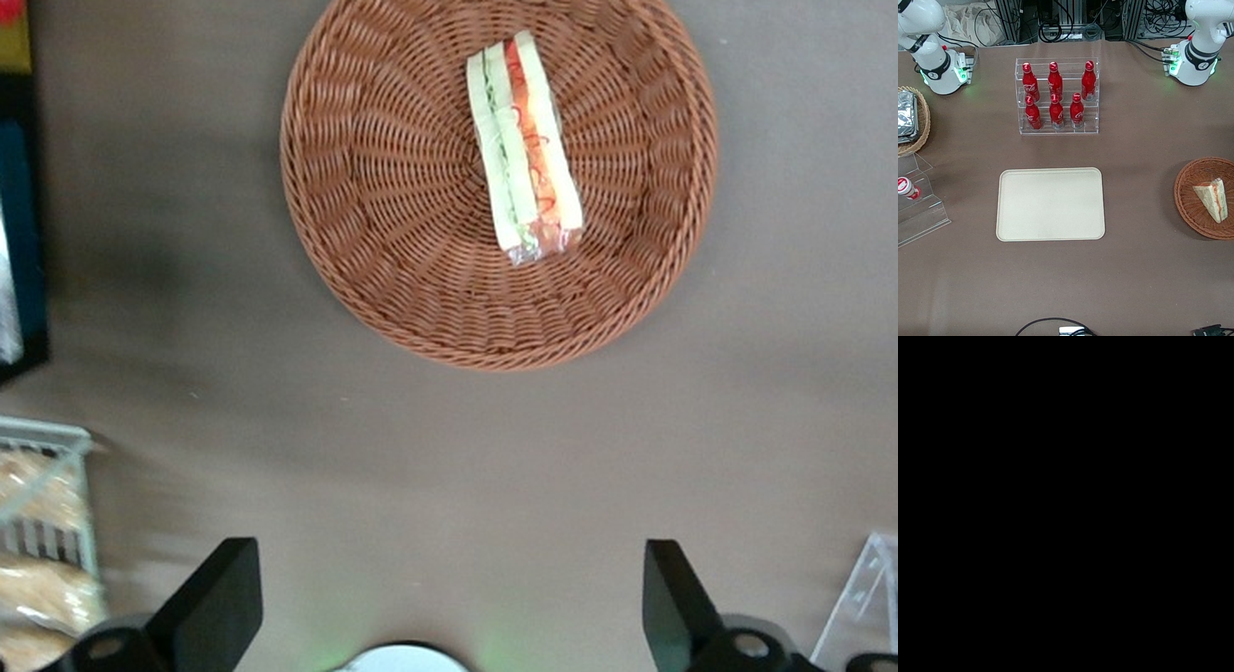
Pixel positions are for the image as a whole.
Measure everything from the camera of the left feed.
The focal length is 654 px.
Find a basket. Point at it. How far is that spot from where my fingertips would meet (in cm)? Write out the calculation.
Where the fingertips would meet: at (457, 548), depth ≈ 16.3 cm
Basket: at (375, 247), depth ≈ 50.7 cm
Ahead = object depth - fingertip depth = 50.7 - 16.3 = 34.4 cm
Right of the fingertips ≈ -8.9 cm
Down from the fingertips ≈ -12.4 cm
Straight-line distance = √(ahead² + right² + down²) = √(34.4² + (-8.9)² + (-12.4)²) = 37.6 cm
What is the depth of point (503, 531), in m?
0.62
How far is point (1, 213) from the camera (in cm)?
41.3
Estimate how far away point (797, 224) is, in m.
0.50
